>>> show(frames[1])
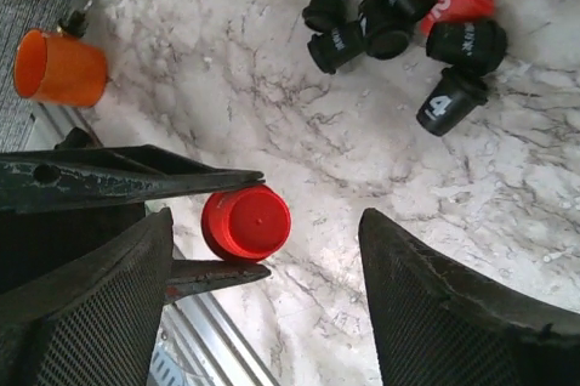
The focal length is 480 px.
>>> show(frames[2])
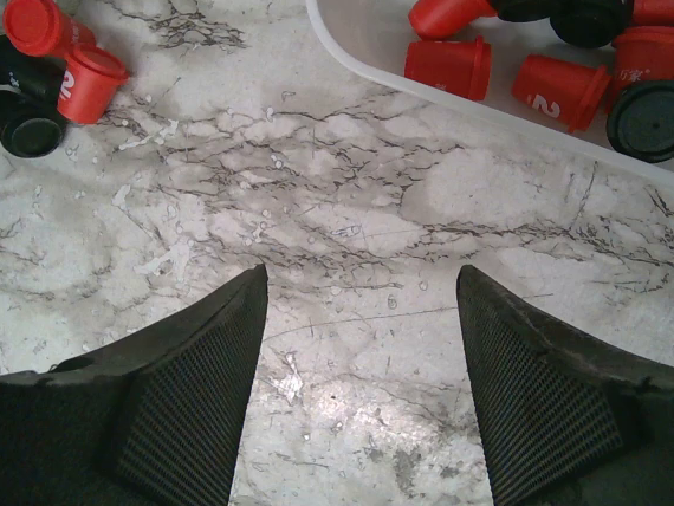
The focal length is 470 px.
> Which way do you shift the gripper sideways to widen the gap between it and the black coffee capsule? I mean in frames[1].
Left.
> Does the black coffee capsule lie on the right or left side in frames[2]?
Left.
